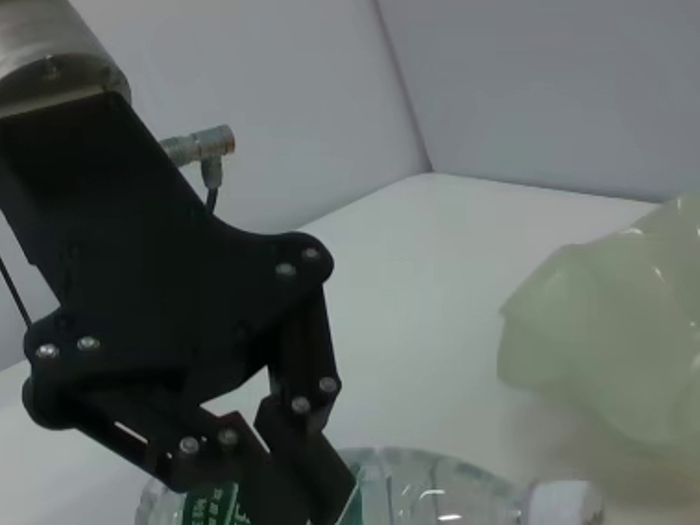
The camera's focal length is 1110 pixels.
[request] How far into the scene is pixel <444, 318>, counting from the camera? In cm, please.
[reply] 64.8 cm
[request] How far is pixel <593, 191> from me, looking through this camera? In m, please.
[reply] 0.760 m
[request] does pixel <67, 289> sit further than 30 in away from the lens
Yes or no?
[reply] no
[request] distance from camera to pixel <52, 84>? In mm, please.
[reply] 344 mm
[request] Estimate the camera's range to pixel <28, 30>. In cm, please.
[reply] 34.4 cm
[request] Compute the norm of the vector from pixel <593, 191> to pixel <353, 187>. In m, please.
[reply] 0.230 m
